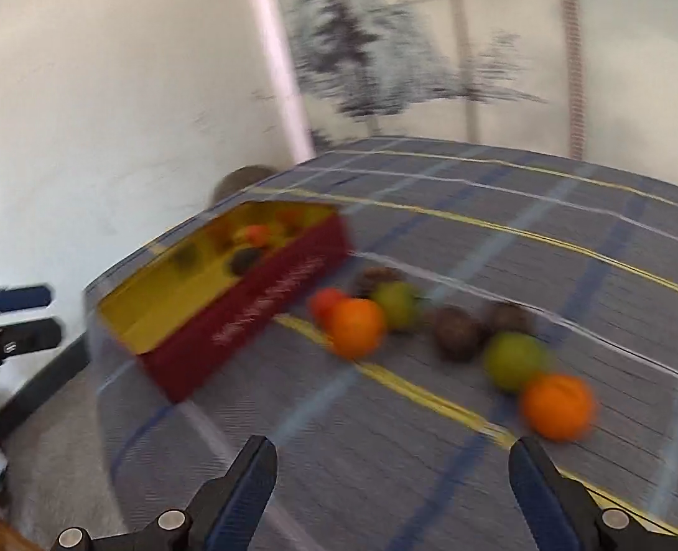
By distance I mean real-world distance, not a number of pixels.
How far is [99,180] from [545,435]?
1822 millimetres

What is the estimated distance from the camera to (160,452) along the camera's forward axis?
9.06 inches

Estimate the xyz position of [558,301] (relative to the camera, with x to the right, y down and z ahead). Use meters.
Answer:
(0.165, 0.015, 0.256)

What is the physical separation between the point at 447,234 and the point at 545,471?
326 millimetres

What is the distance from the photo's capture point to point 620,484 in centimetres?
13.0

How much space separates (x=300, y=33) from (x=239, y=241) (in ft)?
5.040

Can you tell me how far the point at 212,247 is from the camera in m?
0.457

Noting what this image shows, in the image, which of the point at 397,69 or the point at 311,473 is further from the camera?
the point at 397,69

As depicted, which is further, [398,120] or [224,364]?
[398,120]

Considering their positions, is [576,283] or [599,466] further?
[576,283]

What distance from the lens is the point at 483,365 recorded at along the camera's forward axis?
22.4cm

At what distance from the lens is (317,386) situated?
0.247 meters

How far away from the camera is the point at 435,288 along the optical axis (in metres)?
0.308

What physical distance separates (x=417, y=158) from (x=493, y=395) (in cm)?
52.0

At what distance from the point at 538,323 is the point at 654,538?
0.706 feet

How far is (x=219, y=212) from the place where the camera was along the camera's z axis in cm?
64.9

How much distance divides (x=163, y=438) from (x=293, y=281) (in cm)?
16.9

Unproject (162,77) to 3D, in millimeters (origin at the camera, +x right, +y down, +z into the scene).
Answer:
(-825, -933, 1460)

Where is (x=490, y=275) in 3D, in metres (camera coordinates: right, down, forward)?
(0.126, -0.002, 0.305)

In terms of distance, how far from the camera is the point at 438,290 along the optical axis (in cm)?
30.4

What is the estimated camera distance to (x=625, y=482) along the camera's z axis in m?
0.130

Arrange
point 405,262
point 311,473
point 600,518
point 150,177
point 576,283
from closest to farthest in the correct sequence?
1. point 600,518
2. point 311,473
3. point 576,283
4. point 405,262
5. point 150,177

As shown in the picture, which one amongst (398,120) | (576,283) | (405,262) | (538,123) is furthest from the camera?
(398,120)
